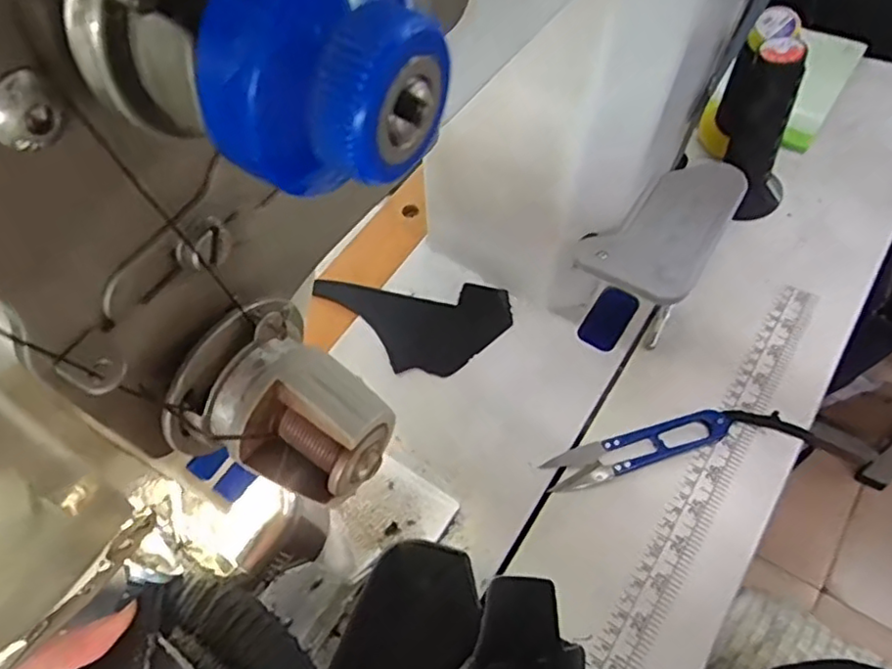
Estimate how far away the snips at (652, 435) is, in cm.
40.7
